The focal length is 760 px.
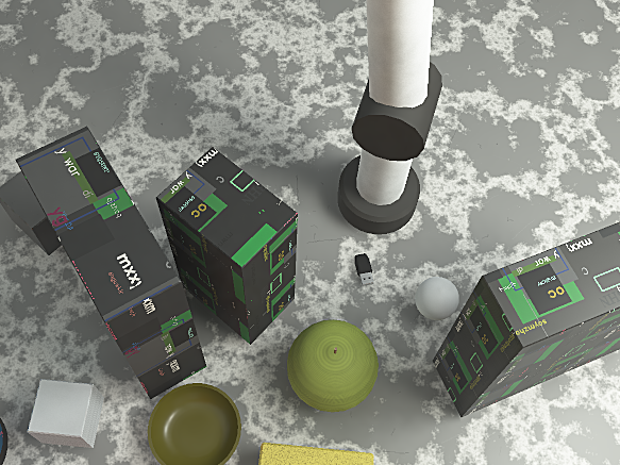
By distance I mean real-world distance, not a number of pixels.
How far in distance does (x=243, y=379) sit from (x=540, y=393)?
0.286 metres

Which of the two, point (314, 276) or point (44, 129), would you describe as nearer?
point (314, 276)

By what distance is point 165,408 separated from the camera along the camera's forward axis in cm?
70.1

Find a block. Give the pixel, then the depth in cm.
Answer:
(66,413), 66.1 cm

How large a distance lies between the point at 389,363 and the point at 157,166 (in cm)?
32.7

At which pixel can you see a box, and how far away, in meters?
[116, 259], 0.555 meters

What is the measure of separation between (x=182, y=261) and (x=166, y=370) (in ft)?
0.325

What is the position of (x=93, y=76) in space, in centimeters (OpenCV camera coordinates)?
(-25.0, -18.0, 88.5)

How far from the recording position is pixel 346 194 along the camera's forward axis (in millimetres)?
784

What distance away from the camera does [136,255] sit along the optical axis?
556 millimetres

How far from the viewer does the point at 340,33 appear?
92.6 cm

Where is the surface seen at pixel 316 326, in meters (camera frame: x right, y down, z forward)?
(0.006, 0.084, 0.688)

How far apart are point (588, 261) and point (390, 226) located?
0.253 m

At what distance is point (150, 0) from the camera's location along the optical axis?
939 millimetres

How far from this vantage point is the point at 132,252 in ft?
1.828

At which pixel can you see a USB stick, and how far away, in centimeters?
[364,269], 77.5 centimeters

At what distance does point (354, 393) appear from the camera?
665mm

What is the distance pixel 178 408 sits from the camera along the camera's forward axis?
708 millimetres
